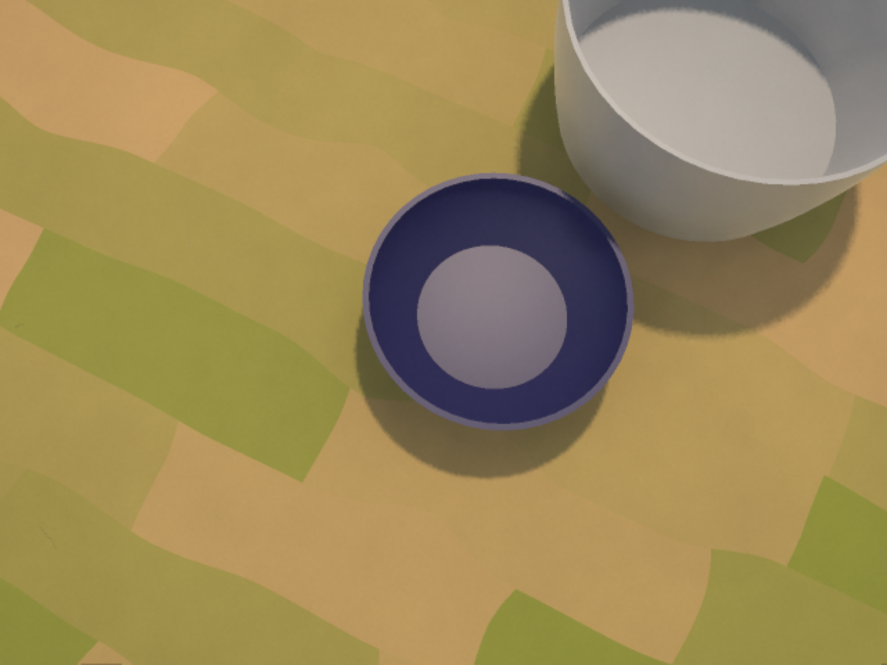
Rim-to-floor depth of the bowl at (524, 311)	2.2 cm
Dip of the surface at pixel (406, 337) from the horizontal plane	44°
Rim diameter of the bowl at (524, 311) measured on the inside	9.0 cm
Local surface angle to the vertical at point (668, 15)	90°
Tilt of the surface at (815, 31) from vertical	13°
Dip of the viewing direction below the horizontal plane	73°
